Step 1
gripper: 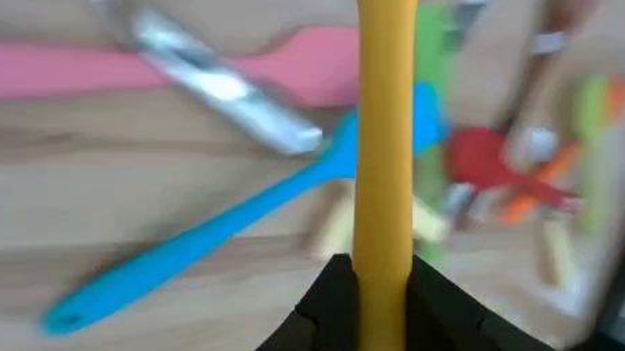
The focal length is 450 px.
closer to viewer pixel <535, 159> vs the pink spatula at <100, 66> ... The pink spatula at <100, 66>
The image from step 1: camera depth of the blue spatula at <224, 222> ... 197 mm
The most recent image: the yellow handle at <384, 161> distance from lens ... 81 mm
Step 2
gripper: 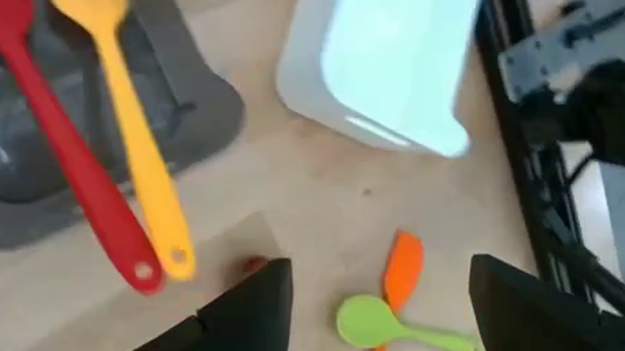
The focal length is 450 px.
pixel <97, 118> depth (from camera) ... 280 mm
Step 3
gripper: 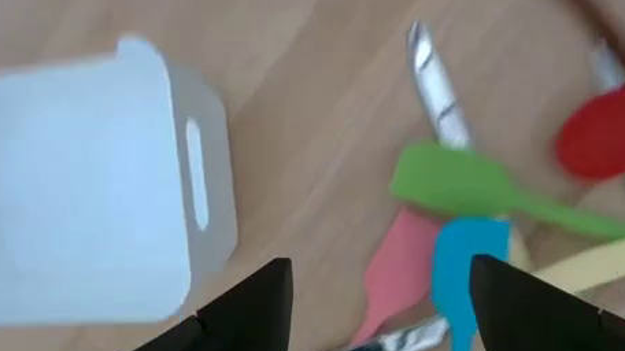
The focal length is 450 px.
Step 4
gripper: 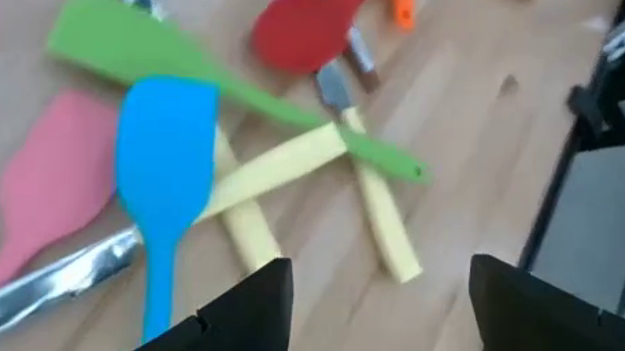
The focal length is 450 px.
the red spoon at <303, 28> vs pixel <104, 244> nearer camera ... Pixel <104, 244>
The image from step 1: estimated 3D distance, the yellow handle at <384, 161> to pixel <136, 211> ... 143 mm
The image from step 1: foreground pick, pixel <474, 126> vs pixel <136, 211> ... Pixel <136, 211>
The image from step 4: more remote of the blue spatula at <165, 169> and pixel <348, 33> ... Pixel <348, 33>
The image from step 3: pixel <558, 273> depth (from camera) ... 226 mm
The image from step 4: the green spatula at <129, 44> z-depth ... 201 mm
